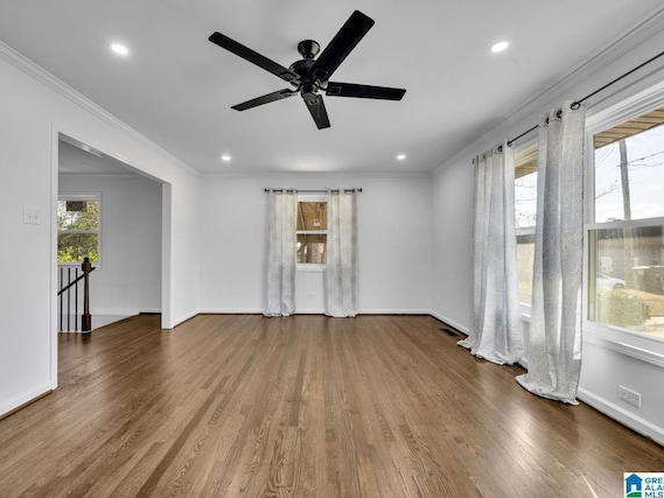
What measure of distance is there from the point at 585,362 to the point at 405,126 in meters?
2.75

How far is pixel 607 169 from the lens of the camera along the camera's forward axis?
238 centimetres

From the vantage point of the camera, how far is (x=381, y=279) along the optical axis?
548 centimetres

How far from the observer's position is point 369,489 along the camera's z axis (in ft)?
4.75

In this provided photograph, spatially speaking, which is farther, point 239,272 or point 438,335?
point 239,272

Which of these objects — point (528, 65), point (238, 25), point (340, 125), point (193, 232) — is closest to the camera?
point (238, 25)

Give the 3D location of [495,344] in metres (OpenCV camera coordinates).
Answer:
(1.77, 1.04, 3.30)

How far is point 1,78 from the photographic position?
76.3 inches

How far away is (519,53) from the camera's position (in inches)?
85.1

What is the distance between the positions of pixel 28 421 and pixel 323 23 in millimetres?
3270

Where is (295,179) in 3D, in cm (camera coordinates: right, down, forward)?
(-69, -130, 540)

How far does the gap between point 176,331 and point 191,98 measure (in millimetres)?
3153

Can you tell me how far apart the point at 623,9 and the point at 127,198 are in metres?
6.58

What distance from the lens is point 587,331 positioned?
7.96ft

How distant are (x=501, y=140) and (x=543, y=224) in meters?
1.35

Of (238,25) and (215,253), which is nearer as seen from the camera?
(238,25)

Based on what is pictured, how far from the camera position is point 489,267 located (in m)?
3.35

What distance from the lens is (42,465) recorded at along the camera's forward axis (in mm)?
1500

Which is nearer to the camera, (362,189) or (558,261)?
(558,261)

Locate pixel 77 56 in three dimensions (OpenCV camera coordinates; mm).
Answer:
(-1866, -1409, 2041)

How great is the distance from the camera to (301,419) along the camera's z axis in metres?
2.02

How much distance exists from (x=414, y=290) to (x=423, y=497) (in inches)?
168

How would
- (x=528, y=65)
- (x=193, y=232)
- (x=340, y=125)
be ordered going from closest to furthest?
(x=528, y=65)
(x=340, y=125)
(x=193, y=232)
